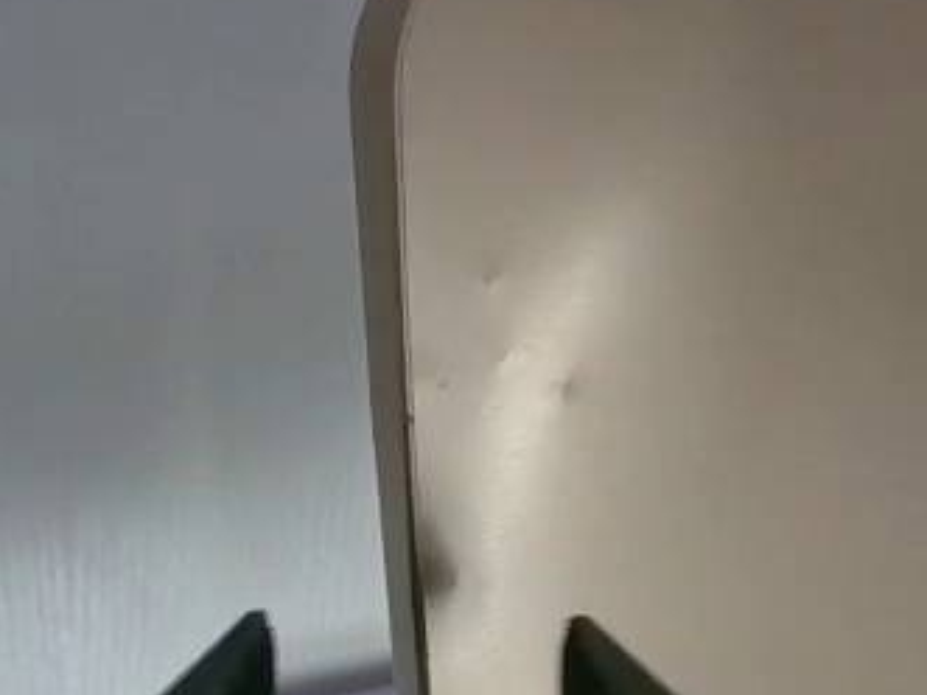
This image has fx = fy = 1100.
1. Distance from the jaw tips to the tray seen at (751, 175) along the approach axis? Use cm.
about 6.3 centimetres
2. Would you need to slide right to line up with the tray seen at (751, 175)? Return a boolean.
true
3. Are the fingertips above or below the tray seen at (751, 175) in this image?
below
